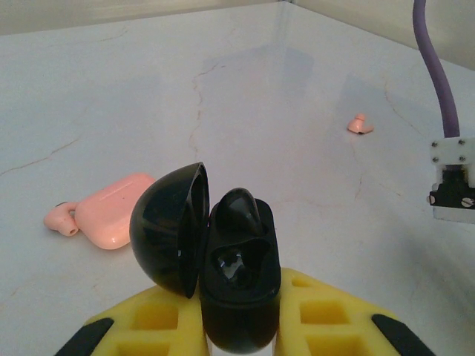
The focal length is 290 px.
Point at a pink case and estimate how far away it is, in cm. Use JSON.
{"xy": [102, 214], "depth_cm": 18.5}
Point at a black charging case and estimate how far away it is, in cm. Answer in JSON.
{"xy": [182, 244], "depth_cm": 7.0}
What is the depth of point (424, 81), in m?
0.465
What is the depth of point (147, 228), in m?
0.071
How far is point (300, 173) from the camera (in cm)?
26.8
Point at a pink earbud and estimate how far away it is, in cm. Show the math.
Pixel: (60, 220)
Edge pixels: (43, 220), (73, 218)
Size in the image = sqrt((73 - 43)**2 + (220 - 218)**2) = 30 px
Actual size ~ 1.9 cm
Distance from the camera = focal length * actual size / size in the image = 290 * 1.9 / 30 = 18.4 cm
